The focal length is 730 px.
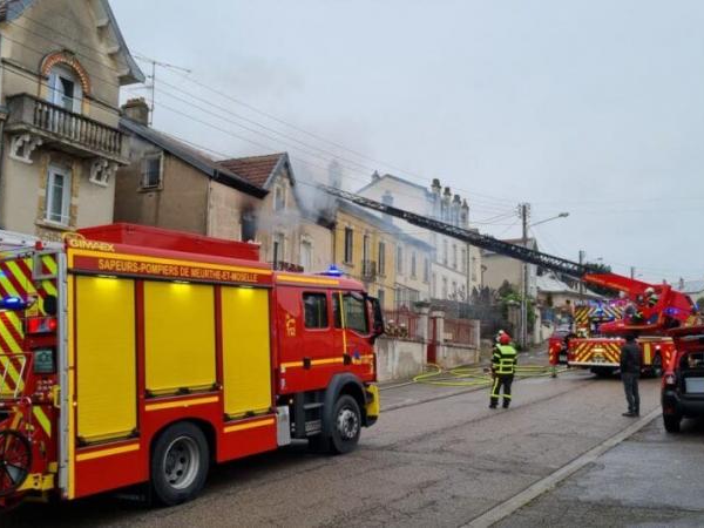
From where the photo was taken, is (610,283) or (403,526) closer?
(403,526)

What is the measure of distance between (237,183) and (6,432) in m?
20.3

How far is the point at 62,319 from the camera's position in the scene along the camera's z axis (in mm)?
6075

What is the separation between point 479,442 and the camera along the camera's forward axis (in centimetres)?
1066

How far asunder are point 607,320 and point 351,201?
517 inches

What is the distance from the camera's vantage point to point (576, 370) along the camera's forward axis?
2612 cm

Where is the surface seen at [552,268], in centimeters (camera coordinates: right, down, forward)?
(1043, 21, 3802)

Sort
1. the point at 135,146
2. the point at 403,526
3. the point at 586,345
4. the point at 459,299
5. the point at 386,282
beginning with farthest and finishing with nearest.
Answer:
the point at 459,299 → the point at 386,282 → the point at 135,146 → the point at 586,345 → the point at 403,526

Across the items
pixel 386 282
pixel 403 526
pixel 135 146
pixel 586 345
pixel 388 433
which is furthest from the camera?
pixel 386 282

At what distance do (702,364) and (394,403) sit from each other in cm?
676

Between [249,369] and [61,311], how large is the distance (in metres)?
2.65

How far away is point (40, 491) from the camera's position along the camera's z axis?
19.4 feet

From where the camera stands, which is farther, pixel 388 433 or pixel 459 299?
pixel 459 299

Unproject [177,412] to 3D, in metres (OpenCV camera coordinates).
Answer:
(-1.72, 1.46, 7.13)

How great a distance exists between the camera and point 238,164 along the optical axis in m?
28.7

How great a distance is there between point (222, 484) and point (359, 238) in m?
30.0

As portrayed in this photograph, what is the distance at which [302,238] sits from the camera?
99.1 feet

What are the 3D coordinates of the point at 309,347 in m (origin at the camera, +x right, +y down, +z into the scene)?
(-0.55, 1.08, 9.34)

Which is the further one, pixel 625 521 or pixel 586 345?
pixel 586 345

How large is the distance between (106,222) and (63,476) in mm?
16832

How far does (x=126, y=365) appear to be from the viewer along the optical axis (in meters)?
6.64

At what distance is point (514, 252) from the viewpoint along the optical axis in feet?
120

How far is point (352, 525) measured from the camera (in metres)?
6.37
